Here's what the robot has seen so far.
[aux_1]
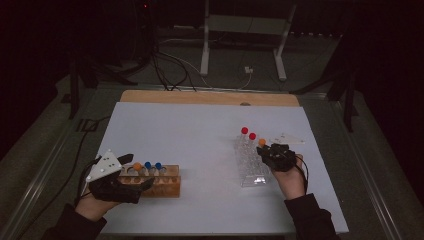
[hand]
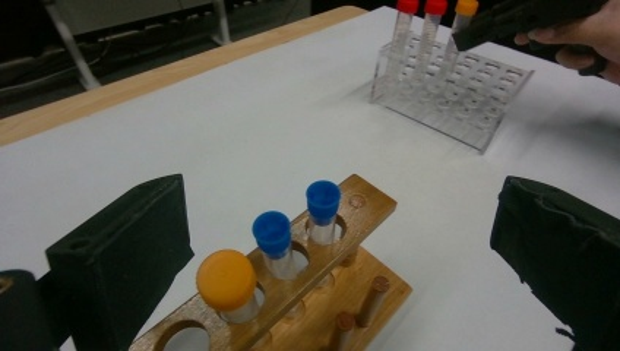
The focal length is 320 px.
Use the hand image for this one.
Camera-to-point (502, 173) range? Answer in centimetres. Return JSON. {"result_cm": 33.8}
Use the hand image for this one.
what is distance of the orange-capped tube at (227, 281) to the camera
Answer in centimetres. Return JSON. {"result_cm": 11.5}
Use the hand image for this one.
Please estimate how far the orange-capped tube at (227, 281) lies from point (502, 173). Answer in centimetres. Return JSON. {"result_cm": 32.7}
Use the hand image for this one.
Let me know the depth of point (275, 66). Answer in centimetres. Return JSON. {"result_cm": 48.6}
